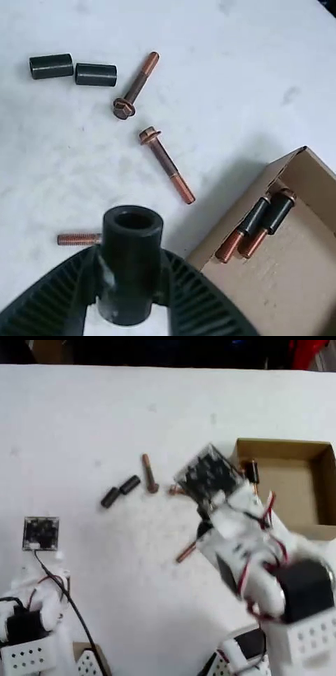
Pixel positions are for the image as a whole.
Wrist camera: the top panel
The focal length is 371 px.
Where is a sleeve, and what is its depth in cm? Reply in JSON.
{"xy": [132, 235], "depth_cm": 11.1}
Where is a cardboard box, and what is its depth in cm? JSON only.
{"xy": [304, 288], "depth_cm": 32.9}
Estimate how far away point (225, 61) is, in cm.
35.6
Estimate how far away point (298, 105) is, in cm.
36.6
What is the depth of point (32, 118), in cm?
30.1
